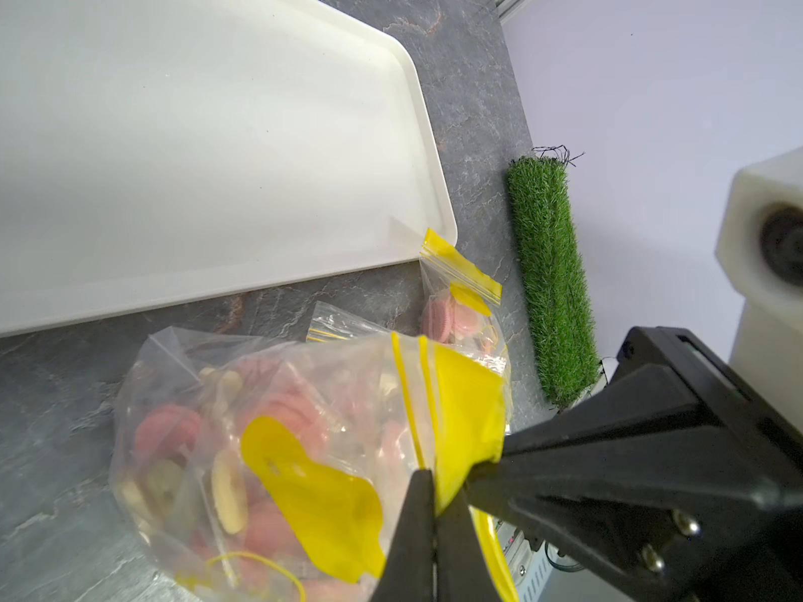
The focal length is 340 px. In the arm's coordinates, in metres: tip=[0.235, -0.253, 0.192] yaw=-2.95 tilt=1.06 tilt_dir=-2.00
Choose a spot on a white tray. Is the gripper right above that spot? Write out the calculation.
White tray: at (182, 149)
Where the gripper would land: (380, 480)
Offset right in the image ≈ -0.056 m
Offset up in the image ≈ 0.172 m
Image right, in the arm's axes = (cos(yaw), sin(yaw)) = (cos(-2.95), sin(-2.95)) = (-0.982, -0.190)
Image up, in the arm's axes = (-sin(yaw), cos(yaw)) = (0.190, -0.982)
Move = offset right · image right + offset up · image up = -0.056 · (-0.982, -0.190) + 0.172 · (0.190, -0.982) = (0.088, -0.158) m
New position = tip + move = (0.235, -0.253) + (0.088, -0.158) = (0.323, -0.411) m
Distance to move = √(0.088² + (-0.158)²) = 0.181 m
Lined up (within 0.02 m)? 0.181 ≥ 0.02, so no
